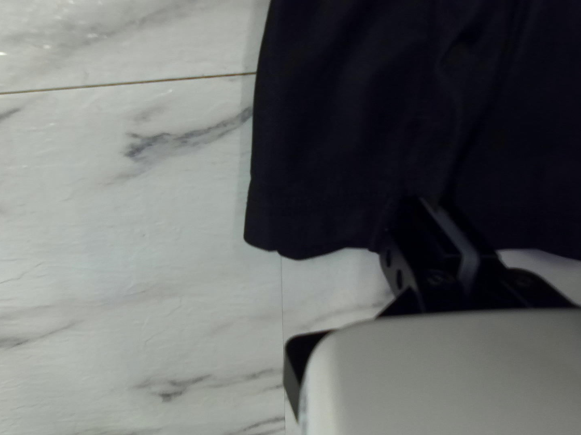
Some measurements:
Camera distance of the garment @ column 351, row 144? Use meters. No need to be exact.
0.19 meters
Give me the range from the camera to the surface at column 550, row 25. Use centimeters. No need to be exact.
19 centimeters
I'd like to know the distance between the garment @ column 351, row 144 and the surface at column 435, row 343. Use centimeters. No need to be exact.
13 centimeters
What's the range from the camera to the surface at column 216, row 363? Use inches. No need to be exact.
10 inches
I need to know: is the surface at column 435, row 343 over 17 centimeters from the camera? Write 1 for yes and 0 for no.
0
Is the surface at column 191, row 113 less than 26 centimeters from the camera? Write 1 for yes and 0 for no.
1
